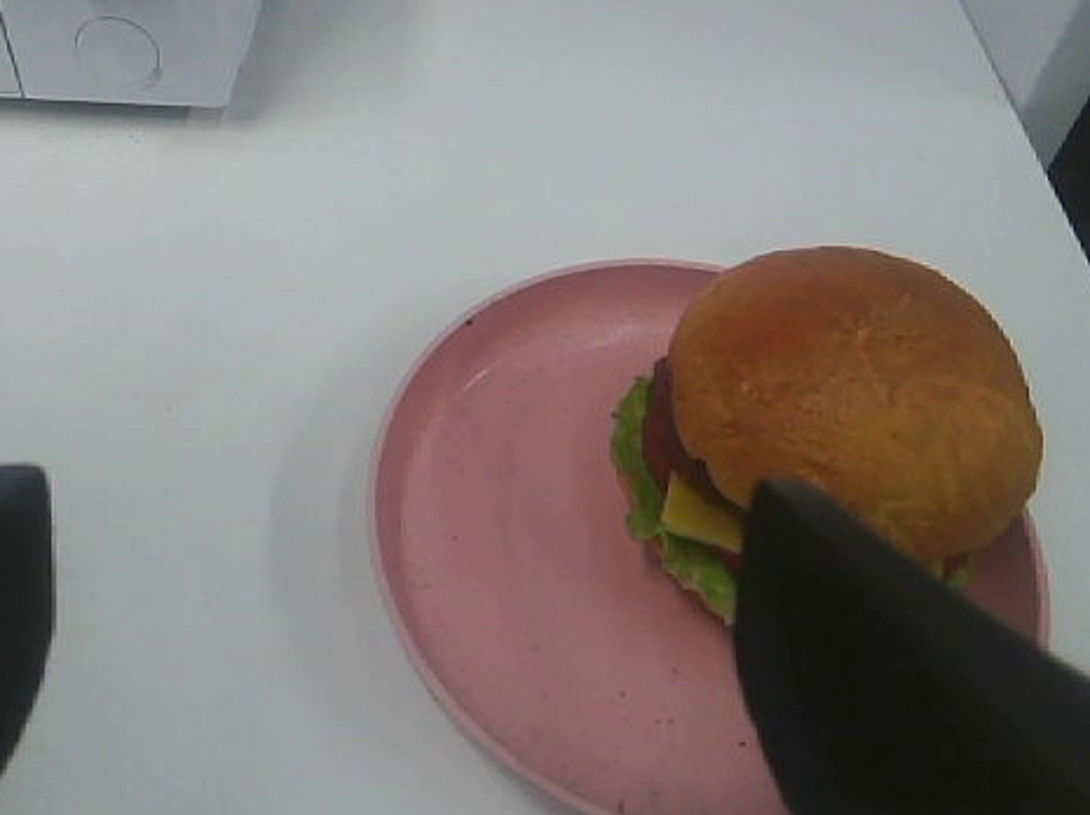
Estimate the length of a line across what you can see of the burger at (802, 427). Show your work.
Physical span ≈ 12.1 cm
Edges: (613, 460), (1028, 389)
Span in pixels = sqrt((1028 - 613)^2 + (460 - 389)^2) = 421 px
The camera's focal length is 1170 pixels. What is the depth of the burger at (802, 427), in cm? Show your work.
Distance = focal length * physical span / span in pixels = 1170 * 12.1 / 421 = 33.6 cm
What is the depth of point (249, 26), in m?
0.529
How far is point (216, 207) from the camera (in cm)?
48.2
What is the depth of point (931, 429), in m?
0.301
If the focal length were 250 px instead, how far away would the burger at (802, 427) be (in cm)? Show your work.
Distance = focal length * physical span / span in pixels = 250 * 12.1 / 421 = 7.2 cm
